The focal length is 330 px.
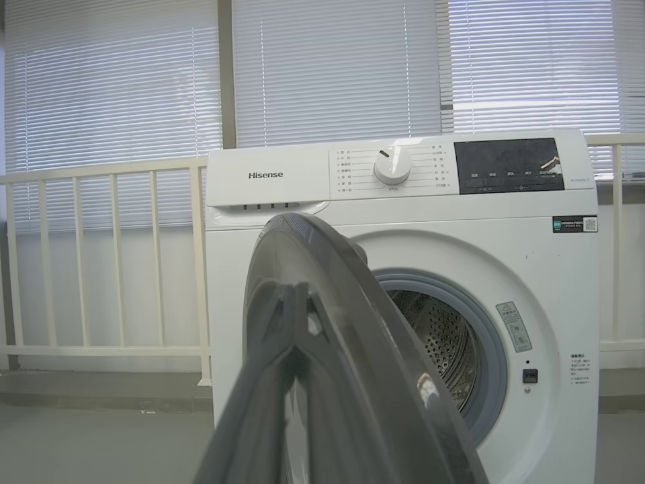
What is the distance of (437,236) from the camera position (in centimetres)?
48.4

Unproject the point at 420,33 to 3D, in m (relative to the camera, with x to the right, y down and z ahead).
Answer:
(0.338, -0.719, 1.139)

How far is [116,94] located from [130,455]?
1.22 m

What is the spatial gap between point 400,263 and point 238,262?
23.8 centimetres

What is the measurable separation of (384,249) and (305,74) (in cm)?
91.3

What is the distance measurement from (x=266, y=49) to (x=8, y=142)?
1.08m

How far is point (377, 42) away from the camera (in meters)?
1.15

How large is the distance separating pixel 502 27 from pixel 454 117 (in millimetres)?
344

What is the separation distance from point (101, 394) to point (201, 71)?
123.6 cm

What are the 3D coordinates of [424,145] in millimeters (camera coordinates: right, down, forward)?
(145, -138, 481)

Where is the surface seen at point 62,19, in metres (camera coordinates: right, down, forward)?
(-0.996, -0.858, 1.157)

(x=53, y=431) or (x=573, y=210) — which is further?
(x=53, y=431)

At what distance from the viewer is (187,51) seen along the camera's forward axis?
1.16 m

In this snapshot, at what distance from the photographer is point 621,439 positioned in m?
1.00

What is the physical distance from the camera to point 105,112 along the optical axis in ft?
3.88

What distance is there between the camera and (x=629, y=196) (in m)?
1.16

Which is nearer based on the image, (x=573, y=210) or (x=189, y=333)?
(x=573, y=210)

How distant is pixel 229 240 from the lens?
48.7cm

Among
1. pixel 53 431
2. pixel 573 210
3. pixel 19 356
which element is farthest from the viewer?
pixel 19 356

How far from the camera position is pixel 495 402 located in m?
0.50

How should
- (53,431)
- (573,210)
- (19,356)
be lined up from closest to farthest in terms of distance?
1. (573,210)
2. (53,431)
3. (19,356)

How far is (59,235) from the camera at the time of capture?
119.6cm

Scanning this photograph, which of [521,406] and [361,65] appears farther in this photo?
[361,65]
